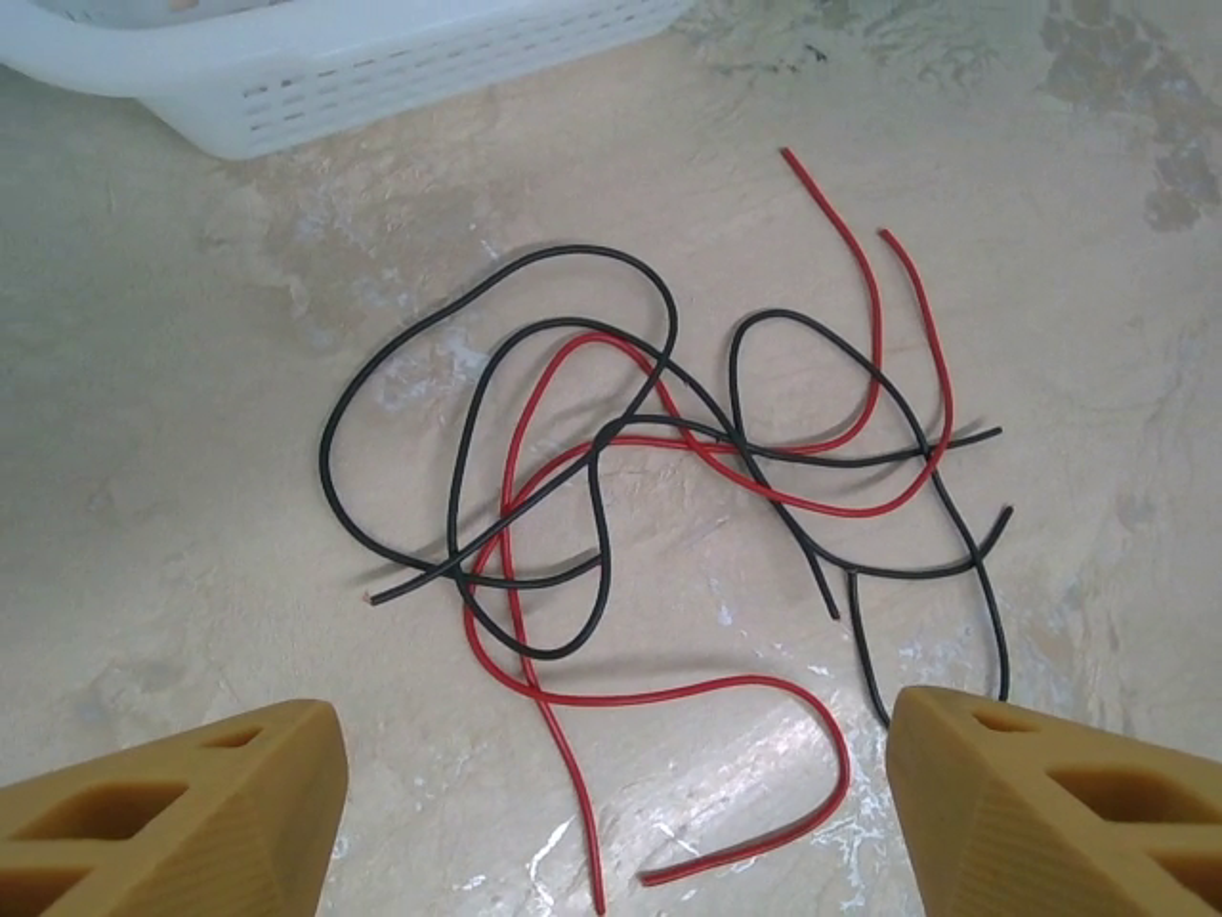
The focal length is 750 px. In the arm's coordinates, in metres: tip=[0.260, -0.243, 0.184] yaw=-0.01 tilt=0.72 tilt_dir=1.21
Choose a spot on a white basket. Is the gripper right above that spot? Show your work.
White basket: at (252, 77)
Going straight down, the gripper lands at: (467, 654)
Error right in the picture ≈ -0.063 m
Error up in the picture ≈ 0.129 m
Picture right, in the arm's axes = (cos(yaw), sin(yaw)) = (cos(-0.01), sin(-0.01)) = (1.000, -0.010)
Picture up, in the arm's axes = (-sin(yaw), cos(yaw)) = (0.010, 1.000)
Move = error right × picture right + error up × picture up = -0.063 × (1.000, -0.010) + 0.129 × (0.010, 1.000) = (-0.062, 0.130) m
Target = tip + move = (0.260, -0.243) + (-0.062, 0.130) = (0.198, -0.113) m
Length of the move = √((-0.062)² + 0.130²) = 0.144 m
Lined up (within 0.02 m)? 0.144 ≥ 0.02, so no
